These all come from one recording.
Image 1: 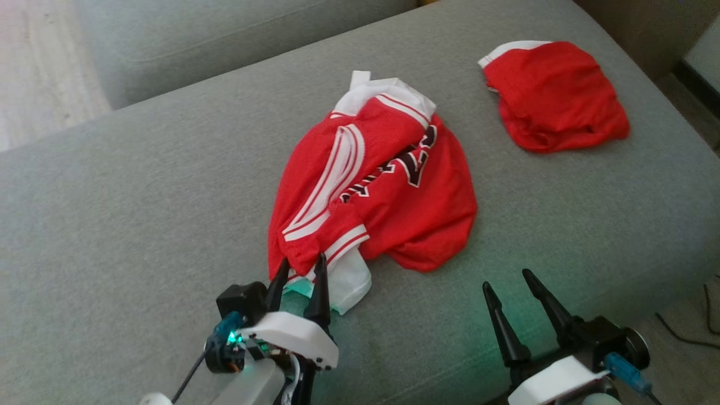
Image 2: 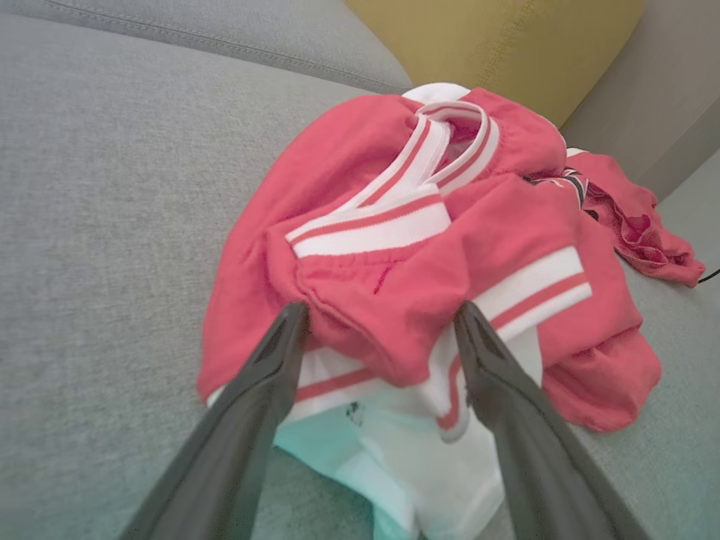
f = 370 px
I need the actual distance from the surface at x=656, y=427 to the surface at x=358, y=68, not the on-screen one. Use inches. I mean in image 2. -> 22.3 inches
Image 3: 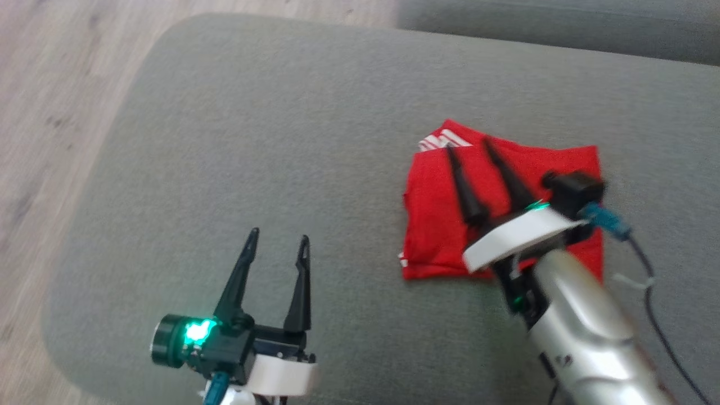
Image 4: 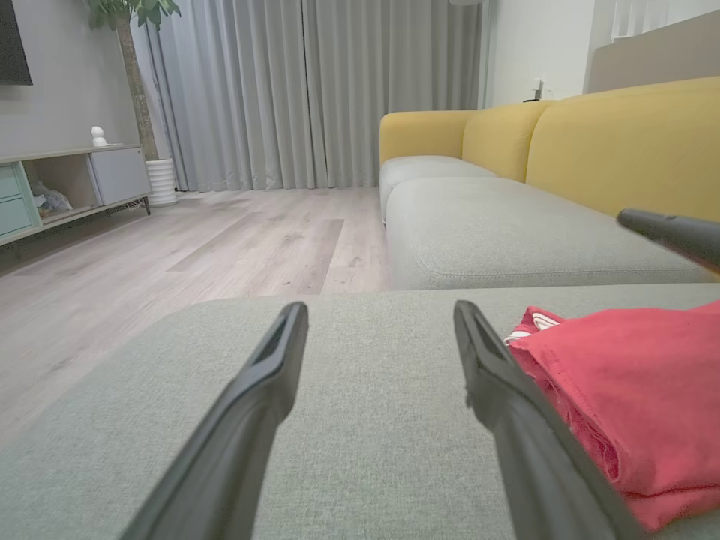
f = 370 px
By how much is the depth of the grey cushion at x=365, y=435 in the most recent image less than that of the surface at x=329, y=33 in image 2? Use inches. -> 13.2 inches
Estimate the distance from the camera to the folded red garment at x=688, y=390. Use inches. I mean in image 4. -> 8.1 inches
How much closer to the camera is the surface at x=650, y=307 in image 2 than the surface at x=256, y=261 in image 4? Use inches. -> 56.1 inches
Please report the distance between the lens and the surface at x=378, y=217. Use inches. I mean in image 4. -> 98.1 inches
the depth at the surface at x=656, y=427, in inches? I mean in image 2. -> 8.1 inches
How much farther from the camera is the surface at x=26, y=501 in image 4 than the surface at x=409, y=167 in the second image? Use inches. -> 2.2 inches
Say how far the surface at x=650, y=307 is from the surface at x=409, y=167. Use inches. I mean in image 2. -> 11.6 inches
